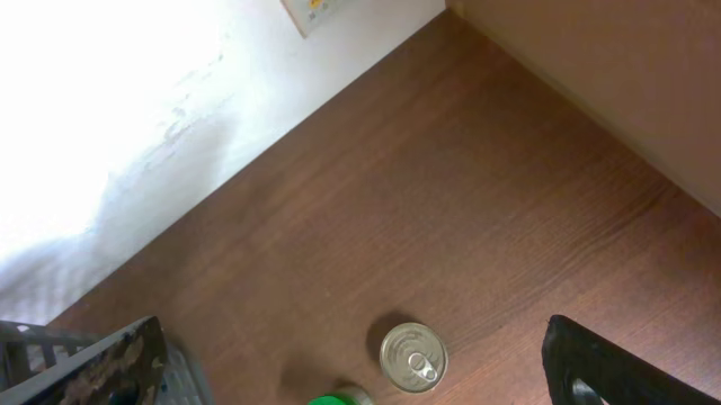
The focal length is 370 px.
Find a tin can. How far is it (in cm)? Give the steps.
Location: (414, 354)
Opposite edges: (388, 333), (438, 383)
Size in pixels = sqrt((438 - 388)**2 + (383 - 333)**2) = 71 px
Real size ~ 7.5 cm
Depth = focal length * real size / size in pixels = 370 * 7.5 / 71 = 39.1 cm
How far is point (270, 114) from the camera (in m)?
0.553
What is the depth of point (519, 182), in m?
0.471
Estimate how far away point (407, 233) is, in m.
0.492
